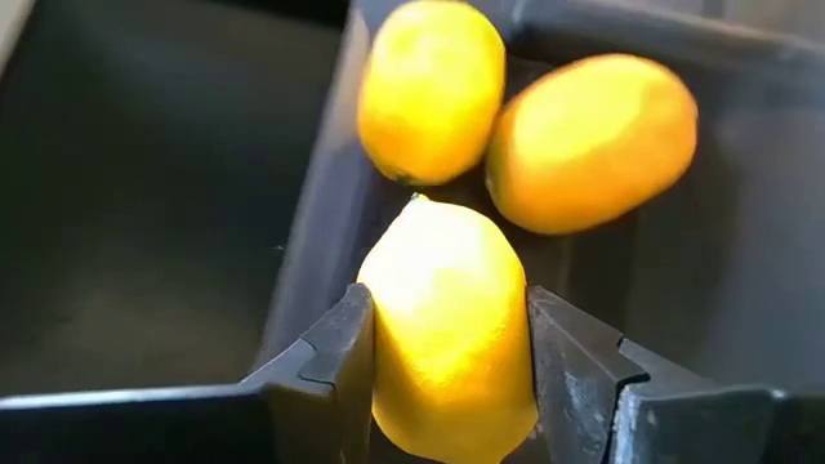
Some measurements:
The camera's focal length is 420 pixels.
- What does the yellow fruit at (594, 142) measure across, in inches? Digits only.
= 2.9
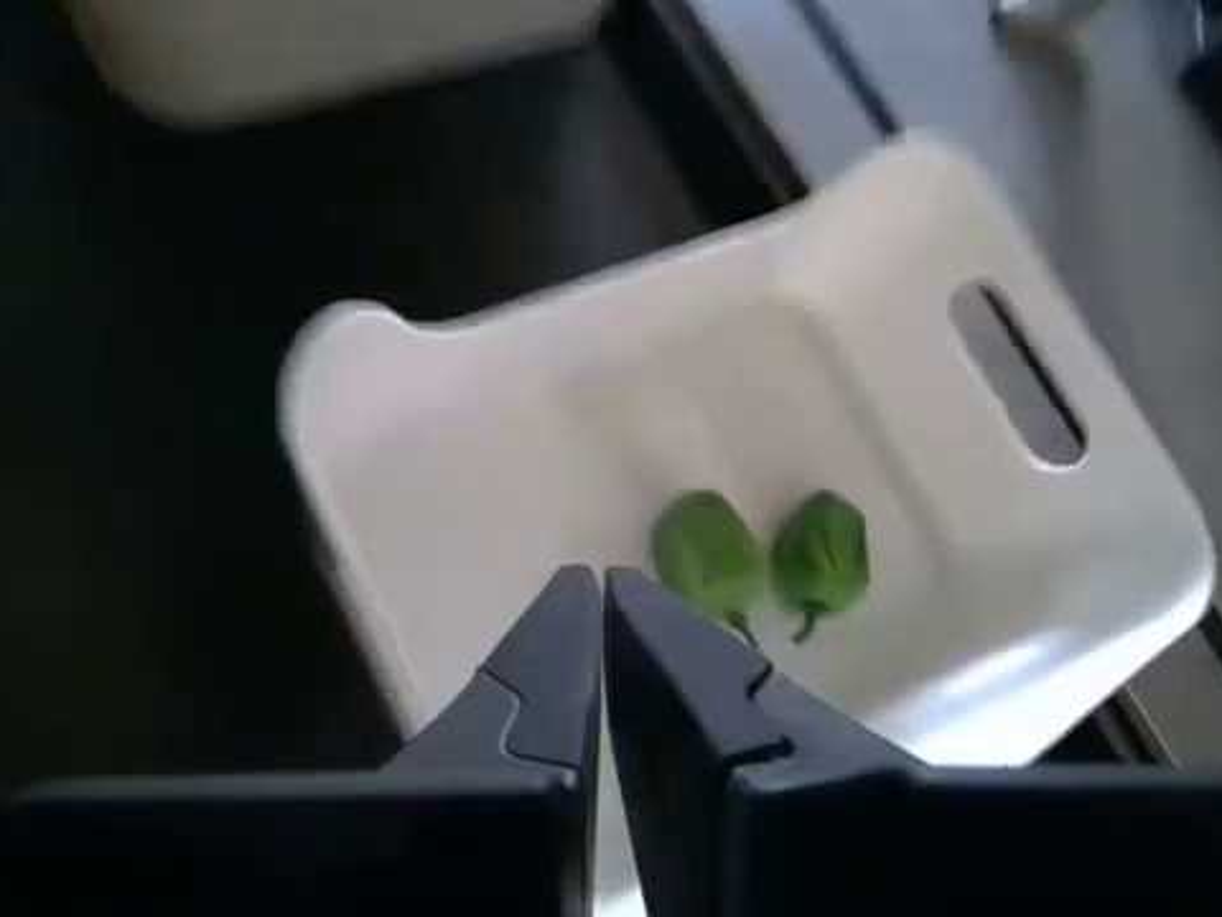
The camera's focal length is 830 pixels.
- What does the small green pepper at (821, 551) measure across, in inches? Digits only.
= 1.3
